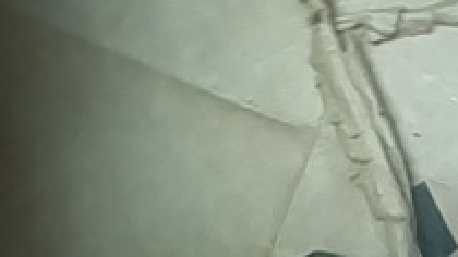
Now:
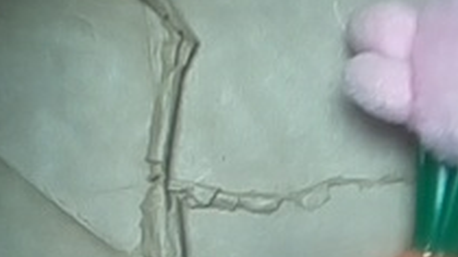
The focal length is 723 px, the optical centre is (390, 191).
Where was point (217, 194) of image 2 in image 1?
[402, 16]
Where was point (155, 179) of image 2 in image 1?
[317, 19]
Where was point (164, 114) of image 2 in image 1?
out of view
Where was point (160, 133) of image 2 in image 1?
out of view
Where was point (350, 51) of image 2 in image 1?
out of view
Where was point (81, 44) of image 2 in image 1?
out of view
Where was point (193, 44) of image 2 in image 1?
out of view
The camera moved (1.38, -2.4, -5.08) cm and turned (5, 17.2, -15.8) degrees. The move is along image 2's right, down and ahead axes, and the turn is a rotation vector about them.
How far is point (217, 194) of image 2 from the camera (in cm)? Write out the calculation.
In image 1: (402, 16)
Lens distortion: small
With the camera's turn undone = (402, 16) rotated by (-5, -17.2, 15.8) degrees = (224, 57)
Shift in y = 57 − 194 = -137 px
Pixels from centre = 57 − 191 = -134 px
Depth = (focal length × move down − pixels from centre × move ahead) / shift = (723 × (-2.4) − (-134) × (-5.08)) / (-137) = (-1735.2 − 680.72) / (-137) = -2415.92 / (-137) = 17.6 cm
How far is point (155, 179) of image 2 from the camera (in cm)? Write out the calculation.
In image 1: (317, 19)
Lens distortion: small
With the camera's turn undone = (317, 19) rotated by (-5, -17.2, 15.8) degrees = (136, 30)
Shift in y = 30 − 179 = -149 px
Pixels from centre = 30 − 191 = -161 px
Depth = (focal length × move down − pixels from centre × move ahead) / shift = (723 × (-2.4) − (-161) × (-5.08)) / (-149) = (-1735.2 − 817.88) / (-149) = -2553.08 / (-149) = 17.1 cm
